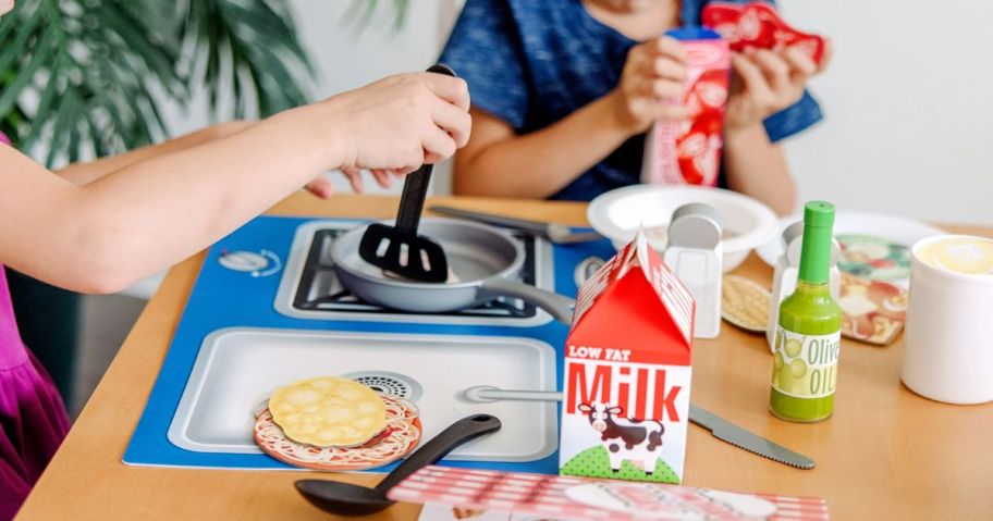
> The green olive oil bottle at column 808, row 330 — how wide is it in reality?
about 0.04 meters
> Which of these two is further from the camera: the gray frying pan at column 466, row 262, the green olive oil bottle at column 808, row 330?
the gray frying pan
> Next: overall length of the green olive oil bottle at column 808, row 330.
about 0.16 meters
